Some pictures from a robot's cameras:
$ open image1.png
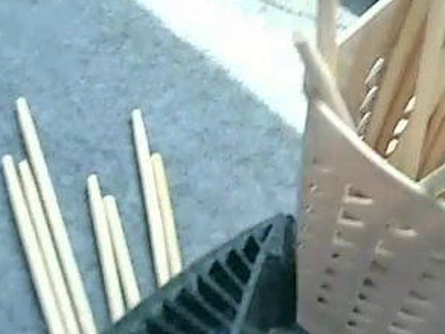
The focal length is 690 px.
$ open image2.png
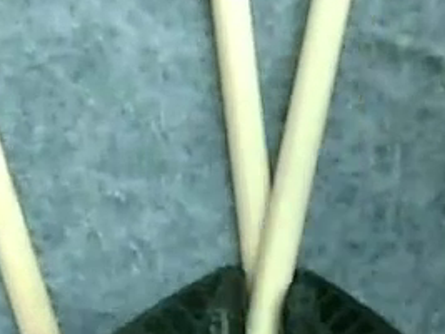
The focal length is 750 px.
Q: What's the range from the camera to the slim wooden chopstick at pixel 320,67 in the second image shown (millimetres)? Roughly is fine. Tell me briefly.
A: About 114mm.
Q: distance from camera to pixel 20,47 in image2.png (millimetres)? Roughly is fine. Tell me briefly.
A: Roughly 121mm.
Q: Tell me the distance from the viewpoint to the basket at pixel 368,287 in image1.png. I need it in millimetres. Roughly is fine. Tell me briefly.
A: Somewhere near 246mm.
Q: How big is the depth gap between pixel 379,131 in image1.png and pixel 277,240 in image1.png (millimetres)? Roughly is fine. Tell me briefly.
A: 124mm behind.
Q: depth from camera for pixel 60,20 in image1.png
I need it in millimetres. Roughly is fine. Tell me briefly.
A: Somewhere near 413mm.
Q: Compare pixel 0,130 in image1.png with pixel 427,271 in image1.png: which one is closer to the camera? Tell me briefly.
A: Pixel 427,271 in image1.png is nearer the lens.
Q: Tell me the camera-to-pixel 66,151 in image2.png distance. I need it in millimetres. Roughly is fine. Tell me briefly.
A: It's 122mm away.
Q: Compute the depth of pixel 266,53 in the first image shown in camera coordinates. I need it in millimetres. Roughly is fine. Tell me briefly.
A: Looks like 405mm.
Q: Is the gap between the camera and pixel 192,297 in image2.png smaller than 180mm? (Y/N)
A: Y
